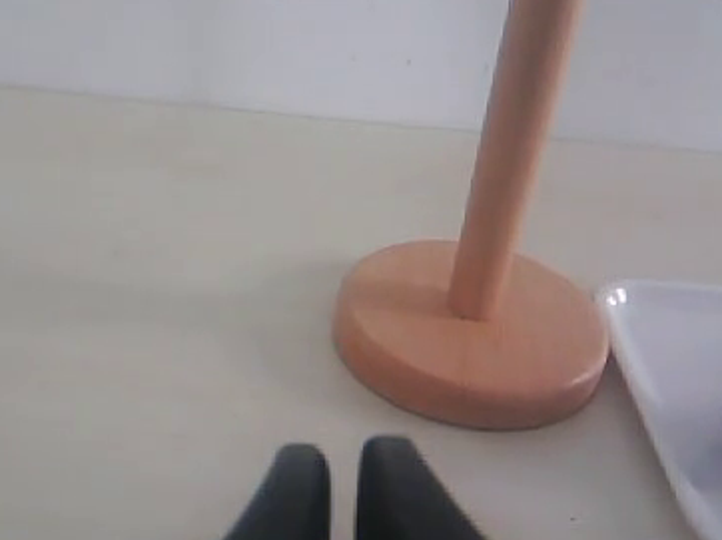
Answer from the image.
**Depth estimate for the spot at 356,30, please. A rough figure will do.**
0.65 m.

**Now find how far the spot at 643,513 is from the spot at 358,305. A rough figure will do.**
0.15 m.

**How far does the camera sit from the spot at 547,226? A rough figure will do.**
0.58 m.

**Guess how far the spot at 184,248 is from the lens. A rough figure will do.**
0.50 m.

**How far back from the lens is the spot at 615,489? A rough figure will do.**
0.39 m.

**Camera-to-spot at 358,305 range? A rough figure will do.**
0.44 m.

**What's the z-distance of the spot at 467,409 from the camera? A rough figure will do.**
0.40 m.

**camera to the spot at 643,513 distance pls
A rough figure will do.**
0.38 m.

